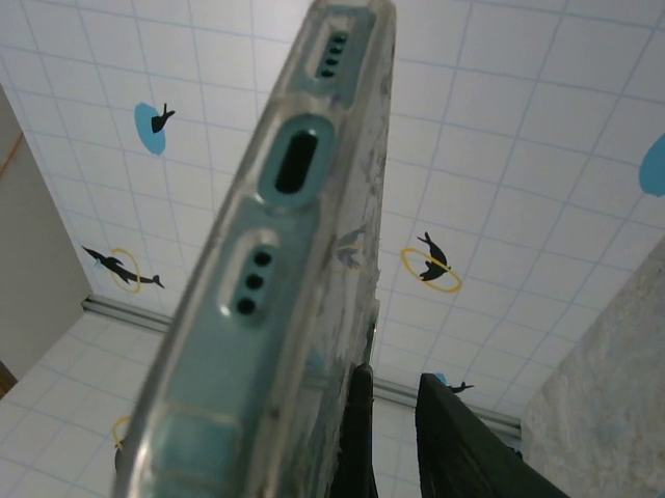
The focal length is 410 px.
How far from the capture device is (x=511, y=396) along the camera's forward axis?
2.450ft

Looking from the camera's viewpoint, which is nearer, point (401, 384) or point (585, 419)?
point (585, 419)

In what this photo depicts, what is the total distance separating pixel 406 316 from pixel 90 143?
585mm

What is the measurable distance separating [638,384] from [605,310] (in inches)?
5.06

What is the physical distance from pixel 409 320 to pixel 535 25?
0.462m

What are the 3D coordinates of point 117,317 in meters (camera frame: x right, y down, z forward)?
(-0.481, 0.151, 0.889)

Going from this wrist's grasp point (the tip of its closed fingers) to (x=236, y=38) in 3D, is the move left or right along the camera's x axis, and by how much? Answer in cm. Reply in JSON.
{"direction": "left", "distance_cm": 11.9}

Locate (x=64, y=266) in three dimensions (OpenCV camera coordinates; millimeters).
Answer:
(-1338, 82, 1984)

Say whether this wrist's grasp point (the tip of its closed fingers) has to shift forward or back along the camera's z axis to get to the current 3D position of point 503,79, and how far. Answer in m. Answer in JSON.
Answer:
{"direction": "forward", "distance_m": 0.329}

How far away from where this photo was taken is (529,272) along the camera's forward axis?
566 mm

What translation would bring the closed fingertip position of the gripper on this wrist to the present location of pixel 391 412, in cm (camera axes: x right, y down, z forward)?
(10.6, 28.8, 70.9)

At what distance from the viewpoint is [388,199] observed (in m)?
0.556

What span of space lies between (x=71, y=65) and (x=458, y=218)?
1.880 feet

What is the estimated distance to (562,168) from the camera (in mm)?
464

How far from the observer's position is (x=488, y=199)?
1.690ft

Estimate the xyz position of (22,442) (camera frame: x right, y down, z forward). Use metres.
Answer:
(-0.549, 0.337, 0.703)

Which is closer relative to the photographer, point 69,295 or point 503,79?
point 503,79

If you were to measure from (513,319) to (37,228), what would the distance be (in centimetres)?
200.8

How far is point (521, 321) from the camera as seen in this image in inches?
24.70

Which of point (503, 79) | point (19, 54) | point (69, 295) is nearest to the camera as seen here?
point (503, 79)

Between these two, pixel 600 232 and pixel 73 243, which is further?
pixel 73 243

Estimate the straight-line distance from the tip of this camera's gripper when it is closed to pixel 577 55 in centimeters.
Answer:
43.9

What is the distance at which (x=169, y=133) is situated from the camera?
0.585 meters

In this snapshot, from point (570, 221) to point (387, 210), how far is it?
23.2 cm

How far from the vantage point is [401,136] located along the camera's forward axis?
49.5cm

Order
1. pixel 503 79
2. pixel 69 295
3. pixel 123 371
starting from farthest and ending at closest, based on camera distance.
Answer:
pixel 69 295, pixel 123 371, pixel 503 79

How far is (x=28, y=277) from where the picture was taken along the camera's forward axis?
1852mm
